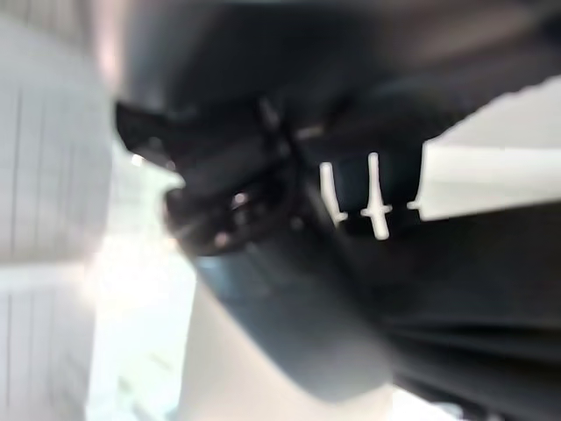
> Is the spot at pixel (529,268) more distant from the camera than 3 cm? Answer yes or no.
Yes
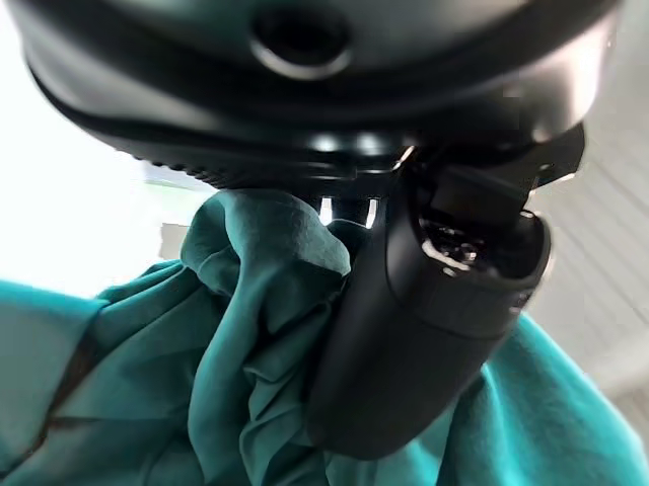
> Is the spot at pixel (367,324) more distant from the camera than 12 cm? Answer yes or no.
No
